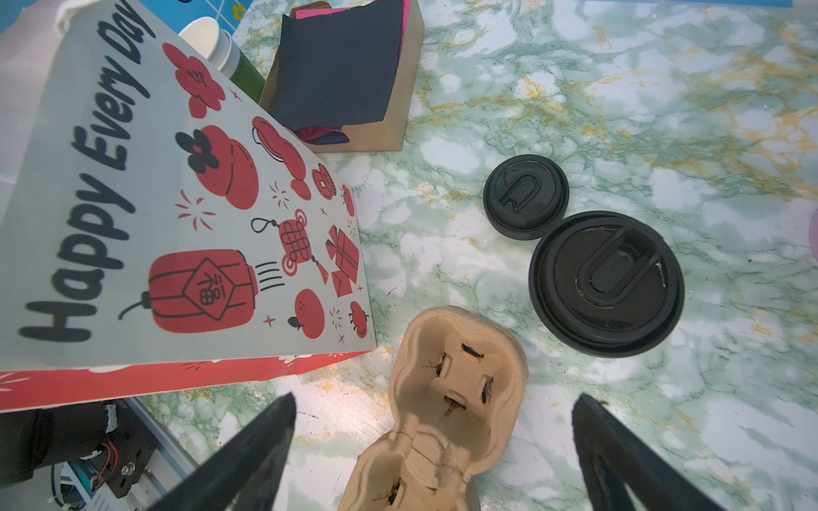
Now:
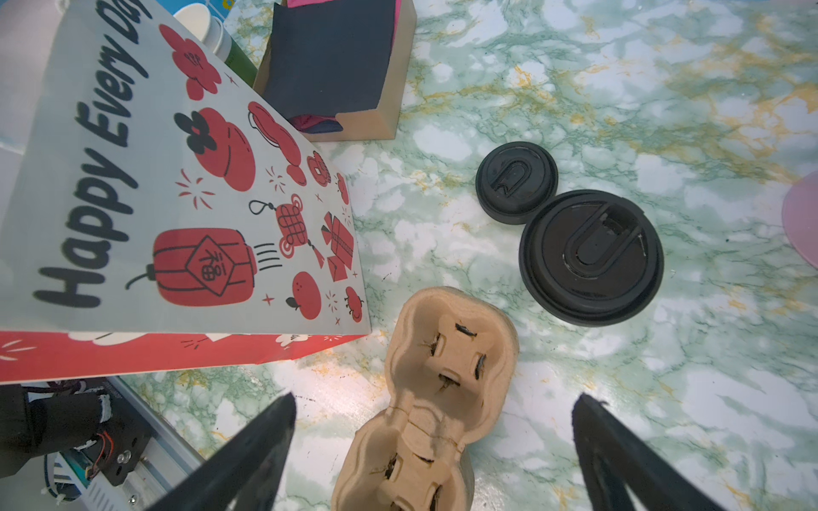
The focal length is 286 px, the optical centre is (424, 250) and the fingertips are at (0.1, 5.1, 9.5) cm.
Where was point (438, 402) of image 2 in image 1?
[443, 428]
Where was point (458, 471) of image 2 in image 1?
[464, 503]
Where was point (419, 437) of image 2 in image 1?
[423, 465]
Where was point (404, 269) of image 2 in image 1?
[410, 284]
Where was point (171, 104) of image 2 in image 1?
[172, 123]
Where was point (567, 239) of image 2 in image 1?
[580, 264]
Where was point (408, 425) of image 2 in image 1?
[412, 452]
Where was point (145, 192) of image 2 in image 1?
[142, 216]
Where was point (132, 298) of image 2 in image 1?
[125, 328]
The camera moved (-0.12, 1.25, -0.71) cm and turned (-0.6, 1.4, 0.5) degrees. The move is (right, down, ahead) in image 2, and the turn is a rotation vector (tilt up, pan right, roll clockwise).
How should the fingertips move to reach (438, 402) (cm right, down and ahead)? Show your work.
Same point in image 1: (443, 428)
Lens distortion: small
With the camera's turn undone = (443, 428) rotated by (0.6, -1.4, -0.5) degrees = (437, 423)
Shift in y = 423 − 402 = 21 px
Pixels from centre = 423 − 250 = 173 px
Depth = (focal length × move down − pixels from centre × move ahead) ÷ shift = (286 × 1.25 − 173 × (-0.71)) ÷ 21 = (357.5 − (-122.83)) ÷ 21 = 480.33 ÷ 21 = 22.9 cm
Right of the camera ≈ 1.1 cm
Down from the camera ≈ 11.4 cm
Offset = (right, down, depth) − fingertips = (1.1, 11.4, 22.9) − (0.1, 5.1, 9.5) = (1.0, 6.3, 13.4) cm
Between the fingers? no
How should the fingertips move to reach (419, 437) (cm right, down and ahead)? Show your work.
Same point in image 1: (423, 465)
Lens distortion: small
With the camera's turn undone = (423, 465) rotated by (0.6, -1.4, -0.5) degrees = (418, 460)
Shift in y = 460 − 437 = 23 px
Pixels from centre = 460 − 250 = 210 px
Depth = (focal length × move down − pixels from centre × move ahead) ÷ shift = (286 × 1.25 − 210 × (-0.71)) ÷ 23 = (357.5 − (-149.1)) ÷ 23 = 506.6 ÷ 23 = 22.0 cm
Right of the camera ≈ -0.5 cm
Down from the camera ≈ 13.5 cm
Offset = (right, down, depth) − fingertips = (-0.5, 13.5, 22.0) − (0.1, 5.1, 9.5) = (-0.6, 8.4, 12.5) cm
Between the fingers? no
